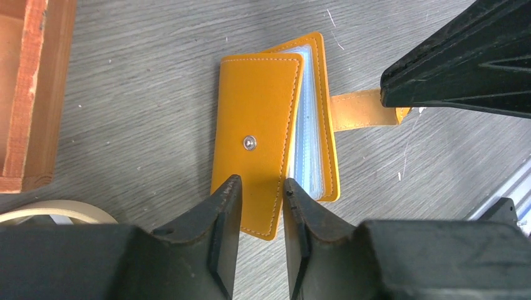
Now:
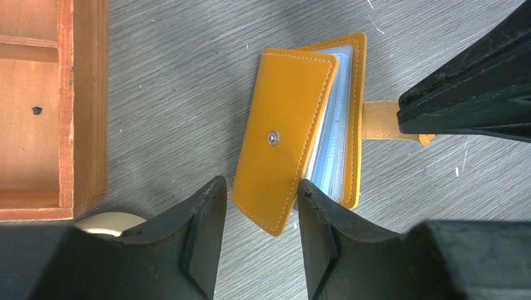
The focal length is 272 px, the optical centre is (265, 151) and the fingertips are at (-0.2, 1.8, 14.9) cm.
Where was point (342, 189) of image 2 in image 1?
[323, 183]
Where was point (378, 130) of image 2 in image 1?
[349, 120]
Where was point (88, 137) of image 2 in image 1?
[47, 100]
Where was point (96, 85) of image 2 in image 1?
[61, 45]
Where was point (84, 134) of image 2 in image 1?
[44, 94]
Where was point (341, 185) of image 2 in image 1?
[321, 179]
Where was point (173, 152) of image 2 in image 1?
[142, 136]
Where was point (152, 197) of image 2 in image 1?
[111, 185]
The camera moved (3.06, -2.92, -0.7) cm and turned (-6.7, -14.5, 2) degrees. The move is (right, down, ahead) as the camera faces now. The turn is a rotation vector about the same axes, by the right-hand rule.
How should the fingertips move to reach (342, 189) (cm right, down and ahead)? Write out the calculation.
In image 1: (323, 183)
Lens distortion: small
Corrected for the turn = (323, 183) rotated by (6.7, 14.5, -2) degrees = (401, 149)
Shift in x = 401 - 342 = 59 px
Pixels from centre = 401 - 265 = 136 px
Depth = (focal length * move right - pixels from centre * move ahead) / shift = (272 * 3.06 - 136 * (-0.7)) / 59 = (832.32 - (-95.2)) / 59 = 927.52 / 59 = 15.7 cm
Right of the camera = (x - centre x) * depth / focal length = (342 - 265) * 15.7 / 272 = 4.4 cm
Down from the camera = (y - centre y) * depth / focal length = (189 - 151) * 15.7 / 272 = 2.2 cm
From the fingertips = (right, down, depth) - fingertips = (4.4, 2.2, 15.7) - (-0.2, 1.8, 14.9) = (4.6, 0.4, 0.8) cm
Between the fingers? maybe
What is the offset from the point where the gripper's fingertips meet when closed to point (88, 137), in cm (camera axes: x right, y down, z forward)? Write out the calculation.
In image 1: (47, 100)
Lens distortion: small
Corrected for the turn = (47, 100) rotated by (6.7, 14.5, -2) degrees = (137, 82)
Shift in y = 82 - 137 = -55 px
Pixels from centre = 82 - 151 = -69 px
Depth = (focal length * move down - pixels from centre * move ahead) / shift = (272 * (-2.92) - (-69) * (-0.7)) / (-55) = (-794.24 - 48.3) / (-55) = -842.54 / (-55) = 15.3 cm
Right of the camera = (x - centre x) * depth / focal length = (88 - 265) * 15.3 / 272 = -10.0 cm
Down from the camera = (y - centre y) * depth / focal length = (137 - 151) * 15.3 / 272 = -0.8 cm
From the fingertips = (right, down, depth) - fingertips = (-10.0, -0.8, 15.3) - (-0.2, 1.8, 14.9) = (-9.8, -2.6, 0.4) cm
Between the fingers? no
